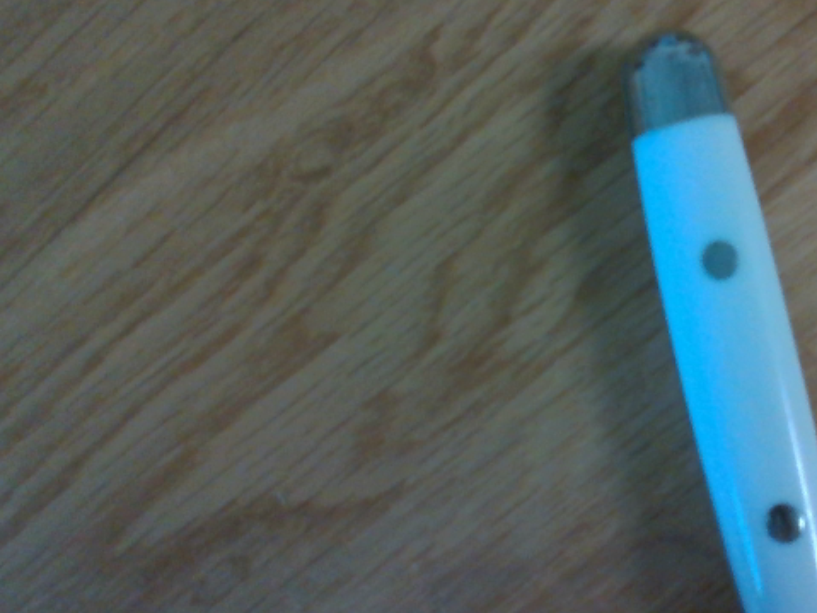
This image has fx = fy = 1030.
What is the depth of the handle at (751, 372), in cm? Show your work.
True span ~ 1.6 cm
Edge pixels: (683, 390), (799, 361)
Span in pixels = sqrt((799 - 683)**2 + (390 - 361)**2) = 120 px
Depth = focal length * true span / span in pixels = 1030 * 1.6 / 120 = 13.7 cm
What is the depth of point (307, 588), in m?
0.145
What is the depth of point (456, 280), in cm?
14.8
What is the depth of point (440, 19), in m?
0.151
